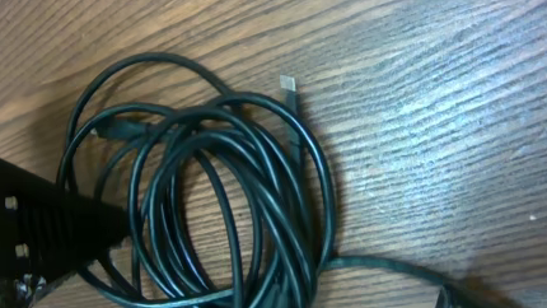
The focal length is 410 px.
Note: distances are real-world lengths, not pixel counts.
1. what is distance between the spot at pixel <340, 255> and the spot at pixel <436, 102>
~70 millimetres
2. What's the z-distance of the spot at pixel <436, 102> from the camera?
I'd estimate 159 millimetres.
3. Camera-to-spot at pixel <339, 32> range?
Roughly 175 millimetres from the viewpoint.
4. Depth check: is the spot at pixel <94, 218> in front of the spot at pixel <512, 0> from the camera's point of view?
No
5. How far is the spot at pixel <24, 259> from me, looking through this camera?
That's 147 millimetres.
